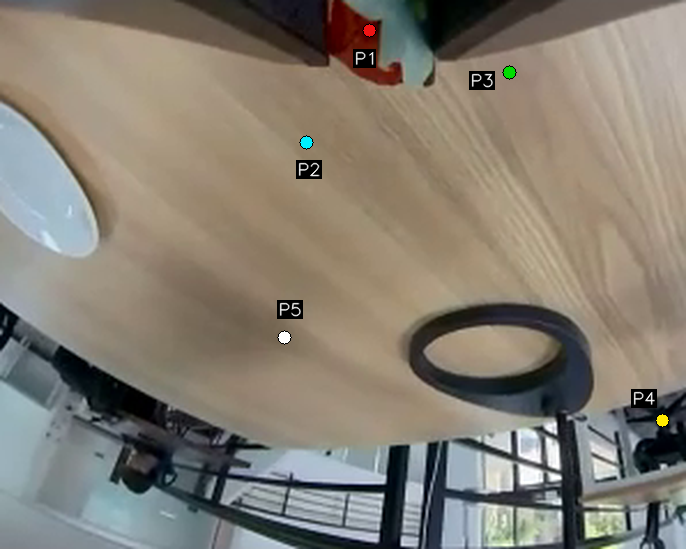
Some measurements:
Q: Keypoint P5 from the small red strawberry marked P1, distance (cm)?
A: 27.6 cm or so.
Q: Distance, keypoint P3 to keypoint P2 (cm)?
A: approx 9.5 cm
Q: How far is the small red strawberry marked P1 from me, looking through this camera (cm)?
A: The small red strawberry marked P1 sits about 8.6 cm away.
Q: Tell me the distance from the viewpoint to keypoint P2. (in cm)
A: Somewhere near 15.8 cm.
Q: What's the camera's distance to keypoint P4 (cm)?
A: Estimated at 185.2 cm.
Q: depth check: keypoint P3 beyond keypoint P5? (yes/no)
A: No
